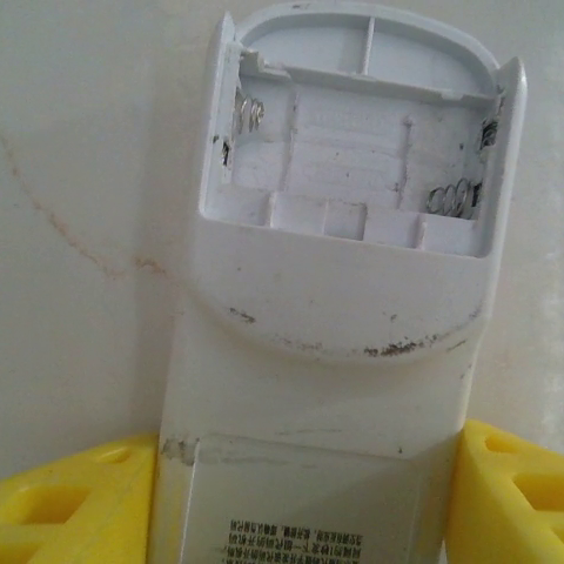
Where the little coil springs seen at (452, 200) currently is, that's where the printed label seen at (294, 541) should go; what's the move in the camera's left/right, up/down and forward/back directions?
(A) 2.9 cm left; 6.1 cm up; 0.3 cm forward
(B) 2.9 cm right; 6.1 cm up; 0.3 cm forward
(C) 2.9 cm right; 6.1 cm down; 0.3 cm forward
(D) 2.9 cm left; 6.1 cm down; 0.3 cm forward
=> B
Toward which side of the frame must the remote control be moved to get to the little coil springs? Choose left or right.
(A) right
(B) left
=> A
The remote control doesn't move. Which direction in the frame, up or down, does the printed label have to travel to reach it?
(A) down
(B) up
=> B
